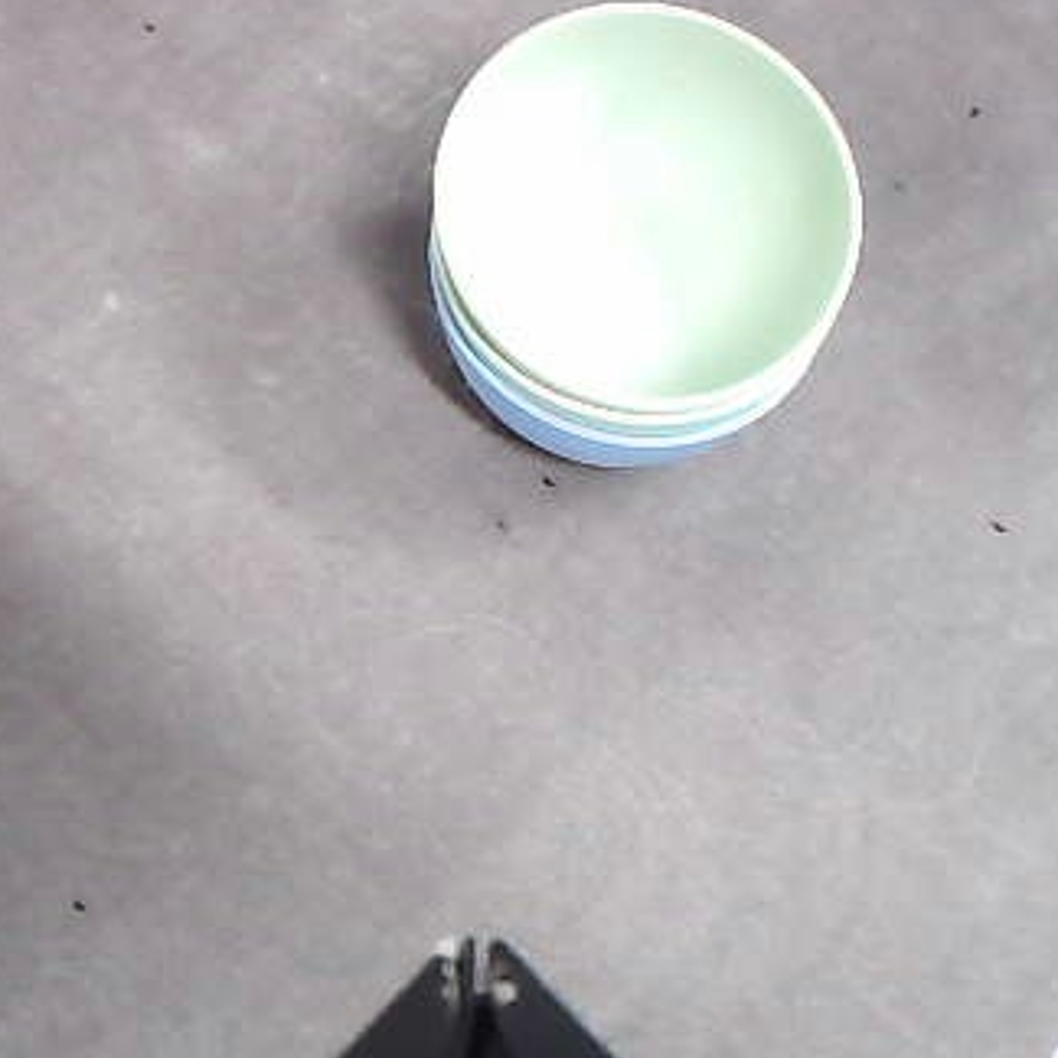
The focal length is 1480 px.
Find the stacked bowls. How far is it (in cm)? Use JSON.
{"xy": [648, 230], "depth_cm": 53.4}
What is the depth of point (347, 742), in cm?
48.9
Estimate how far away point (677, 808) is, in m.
0.49
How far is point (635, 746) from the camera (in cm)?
49.9
